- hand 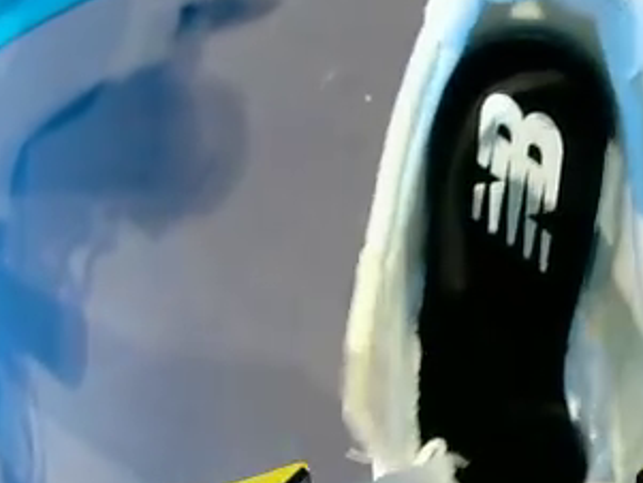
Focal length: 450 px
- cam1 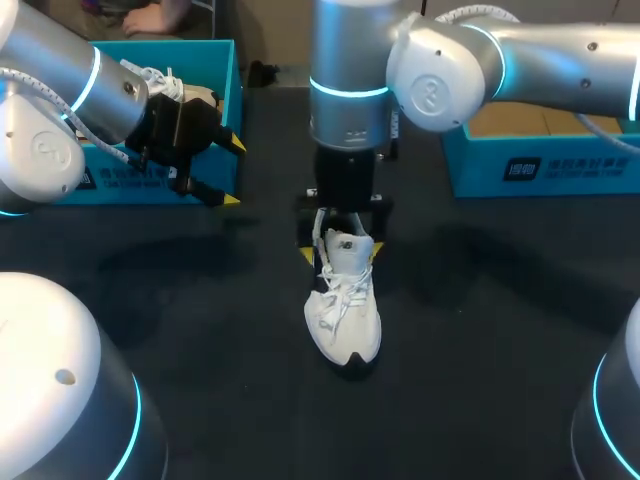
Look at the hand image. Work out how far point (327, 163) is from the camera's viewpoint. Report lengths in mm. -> 210 mm
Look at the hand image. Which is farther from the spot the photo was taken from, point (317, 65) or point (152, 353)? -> point (152, 353)
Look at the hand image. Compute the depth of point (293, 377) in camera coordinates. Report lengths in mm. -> 231 mm
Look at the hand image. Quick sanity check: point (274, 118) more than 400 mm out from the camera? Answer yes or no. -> no
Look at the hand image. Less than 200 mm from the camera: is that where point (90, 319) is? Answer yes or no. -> no
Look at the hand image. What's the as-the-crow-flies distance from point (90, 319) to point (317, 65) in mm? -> 230 mm
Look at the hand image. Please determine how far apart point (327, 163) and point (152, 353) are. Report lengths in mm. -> 166 mm
